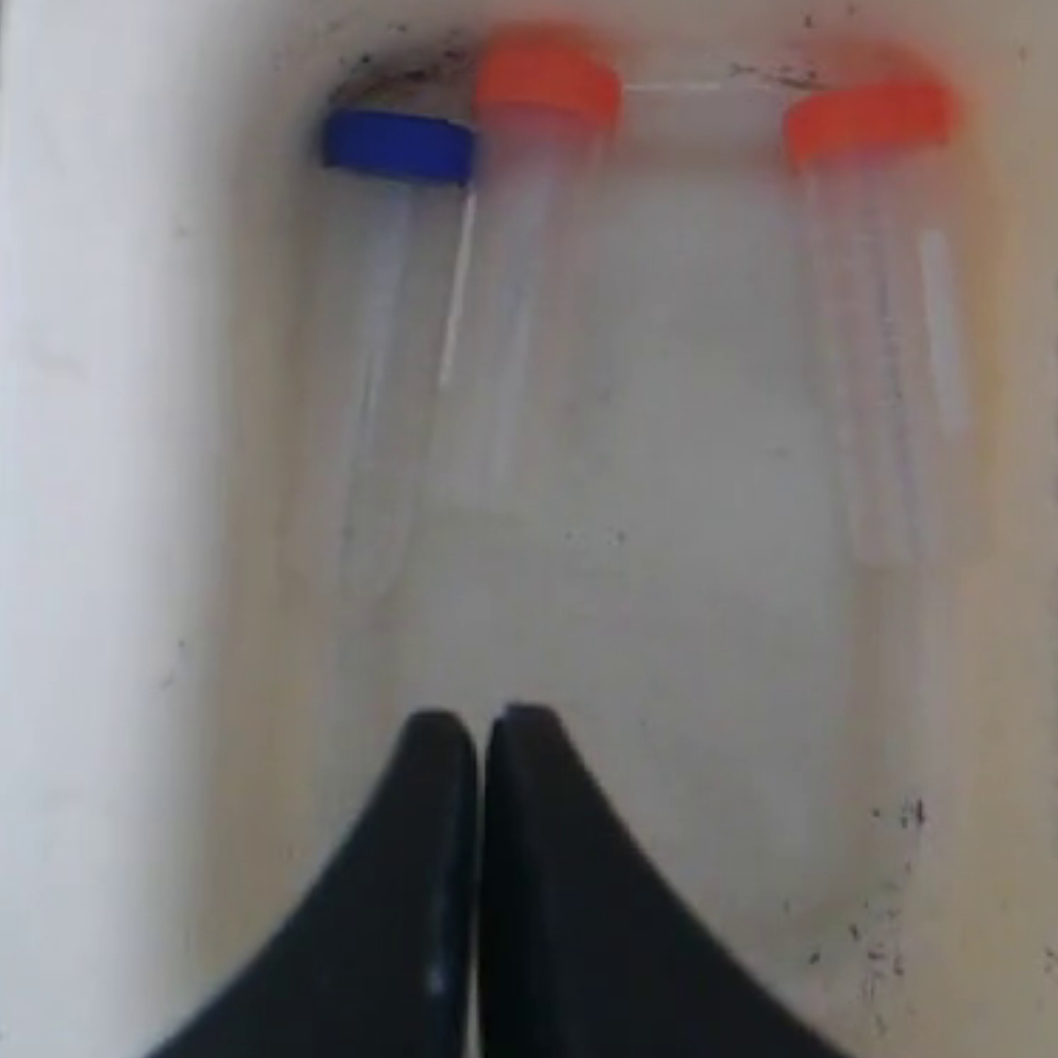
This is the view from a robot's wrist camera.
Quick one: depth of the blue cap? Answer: 30.6 centimetres.
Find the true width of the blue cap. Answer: 1.5 centimetres.
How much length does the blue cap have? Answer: 3.4 centimetres.
